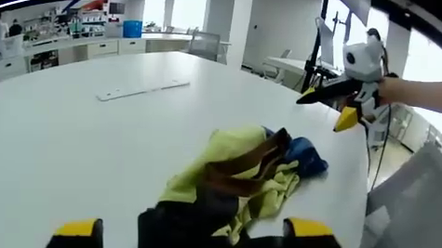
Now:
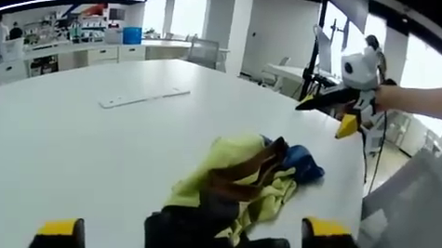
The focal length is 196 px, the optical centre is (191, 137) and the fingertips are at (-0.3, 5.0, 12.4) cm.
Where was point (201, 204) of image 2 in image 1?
[197, 200]
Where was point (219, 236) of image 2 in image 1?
[216, 234]
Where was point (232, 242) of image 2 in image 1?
[231, 241]
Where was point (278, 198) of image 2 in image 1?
[281, 193]
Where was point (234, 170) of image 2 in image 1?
[234, 163]
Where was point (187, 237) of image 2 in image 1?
[182, 235]
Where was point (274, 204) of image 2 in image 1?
[276, 200]
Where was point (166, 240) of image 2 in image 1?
[159, 237]
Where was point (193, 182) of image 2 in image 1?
[188, 176]
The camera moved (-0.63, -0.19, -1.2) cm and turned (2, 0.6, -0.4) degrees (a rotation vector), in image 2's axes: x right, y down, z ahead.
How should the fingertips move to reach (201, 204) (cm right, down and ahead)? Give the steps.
Same point in image 1: (197, 200)
Lens distortion: small
Corrected for the turn = (197, 200) rotated by (-2, -0.6, 0.4) degrees = (195, 208)
Disparity in x = 195 - 201 = -6 px, too small to triangulate
Depth ≈ 18.3 cm
Right of the camera ≈ 1.0 cm
Down from the camera ≈ 6.5 cm
From the fingertips = (right, down, depth) - fingertips = (1.0, 6.5, 18.3) - (-0.3, 5.0, 12.4) = (1.3, 1.5, 5.9) cm
Between the fingers? no
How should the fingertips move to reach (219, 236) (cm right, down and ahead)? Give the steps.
Same point in image 1: (216, 234)
Lens distortion: too large to triangulate
Depth ≈ 16.4 cm
Right of the camera ≈ 2.6 cm
Down from the camera ≈ 9.1 cm
From the fingertips = (right, down, depth) - fingertips = (2.6, 9.1, 16.4) - (-0.3, 5.0, 12.4) = (2.9, 4.1, 4.0) cm
Between the fingers? no
